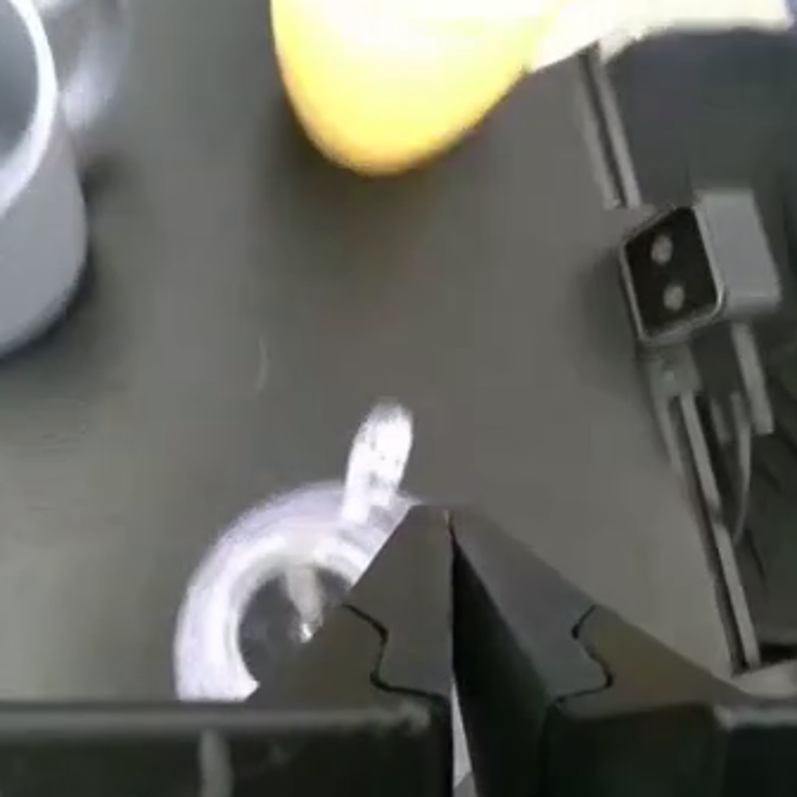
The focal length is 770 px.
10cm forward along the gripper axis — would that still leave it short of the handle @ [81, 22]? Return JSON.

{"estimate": true}

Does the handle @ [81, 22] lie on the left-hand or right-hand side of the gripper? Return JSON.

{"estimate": "left"}

